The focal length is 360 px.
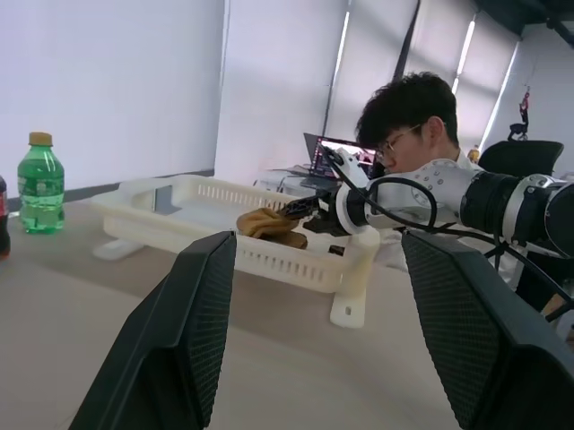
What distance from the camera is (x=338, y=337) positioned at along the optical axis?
409 mm

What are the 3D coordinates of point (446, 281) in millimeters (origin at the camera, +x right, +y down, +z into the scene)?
(35, 14, 77)

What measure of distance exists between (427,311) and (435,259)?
1.5cm

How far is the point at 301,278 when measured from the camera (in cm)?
39.4

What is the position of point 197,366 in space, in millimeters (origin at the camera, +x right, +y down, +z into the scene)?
(-16, 28, 66)

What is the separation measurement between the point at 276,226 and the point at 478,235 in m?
0.236

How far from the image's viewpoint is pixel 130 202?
1.628ft

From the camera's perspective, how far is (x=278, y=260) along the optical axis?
388 mm

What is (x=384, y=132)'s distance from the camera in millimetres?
882

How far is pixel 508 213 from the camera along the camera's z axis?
320 mm

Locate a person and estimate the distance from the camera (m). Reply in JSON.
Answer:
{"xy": [409, 98], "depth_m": 0.850}

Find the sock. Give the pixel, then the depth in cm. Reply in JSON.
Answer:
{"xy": [267, 225], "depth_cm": 46.8}

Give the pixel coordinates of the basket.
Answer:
[169,210]

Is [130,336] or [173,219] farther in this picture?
[173,219]

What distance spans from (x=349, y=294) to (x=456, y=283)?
1.445ft

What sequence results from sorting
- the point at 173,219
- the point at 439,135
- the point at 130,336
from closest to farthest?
the point at 130,336
the point at 173,219
the point at 439,135

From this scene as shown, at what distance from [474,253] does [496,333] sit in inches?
0.83

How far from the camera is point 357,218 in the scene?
0.424 metres

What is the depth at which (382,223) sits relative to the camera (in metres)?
0.420

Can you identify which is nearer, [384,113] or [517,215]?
[517,215]
